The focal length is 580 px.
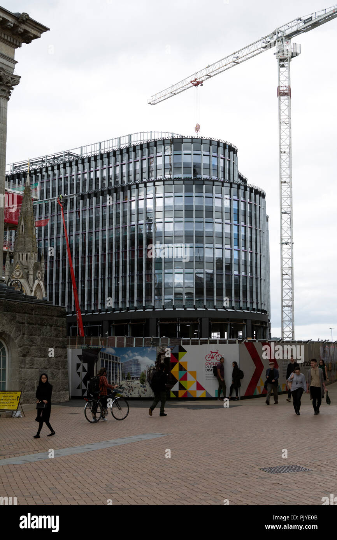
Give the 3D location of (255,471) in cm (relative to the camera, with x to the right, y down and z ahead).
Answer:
(143, 333, 953)

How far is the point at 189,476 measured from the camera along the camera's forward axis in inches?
364

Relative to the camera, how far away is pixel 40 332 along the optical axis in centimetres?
2469

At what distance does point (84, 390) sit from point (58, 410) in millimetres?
5563

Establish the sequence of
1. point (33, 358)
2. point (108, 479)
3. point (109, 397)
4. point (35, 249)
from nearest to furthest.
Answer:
point (108, 479) < point (109, 397) < point (33, 358) < point (35, 249)

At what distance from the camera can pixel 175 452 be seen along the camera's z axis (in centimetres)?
1168

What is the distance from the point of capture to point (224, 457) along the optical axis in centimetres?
1098

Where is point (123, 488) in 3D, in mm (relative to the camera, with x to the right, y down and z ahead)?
(-656, 3190, 8438)

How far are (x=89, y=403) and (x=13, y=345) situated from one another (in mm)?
6653

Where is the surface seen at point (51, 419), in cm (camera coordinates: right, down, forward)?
(-377, 483, 1862)

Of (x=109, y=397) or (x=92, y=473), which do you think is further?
(x=109, y=397)

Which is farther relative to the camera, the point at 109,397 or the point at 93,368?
the point at 93,368

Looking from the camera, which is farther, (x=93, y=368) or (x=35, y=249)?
(x=35, y=249)

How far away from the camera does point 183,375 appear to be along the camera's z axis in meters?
25.7

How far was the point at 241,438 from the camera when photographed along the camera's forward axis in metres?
13.5

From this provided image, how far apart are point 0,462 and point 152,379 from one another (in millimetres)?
8604

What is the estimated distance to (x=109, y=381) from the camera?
26.9m

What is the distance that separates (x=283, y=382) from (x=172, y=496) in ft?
74.7

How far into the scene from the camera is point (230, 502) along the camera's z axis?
24.3 ft

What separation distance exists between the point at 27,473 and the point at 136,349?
55.8 feet

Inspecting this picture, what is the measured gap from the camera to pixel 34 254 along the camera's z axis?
71625mm

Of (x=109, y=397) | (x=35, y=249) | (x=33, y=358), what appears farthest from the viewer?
(x=35, y=249)

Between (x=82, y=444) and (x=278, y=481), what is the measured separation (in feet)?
18.6
